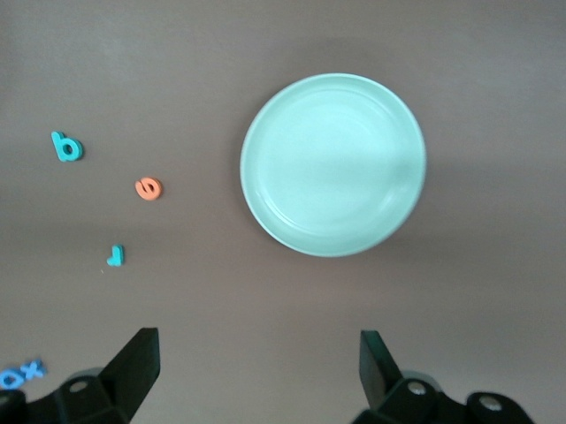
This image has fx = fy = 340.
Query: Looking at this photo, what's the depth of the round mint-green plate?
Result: about 15 in
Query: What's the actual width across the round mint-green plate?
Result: about 8 in
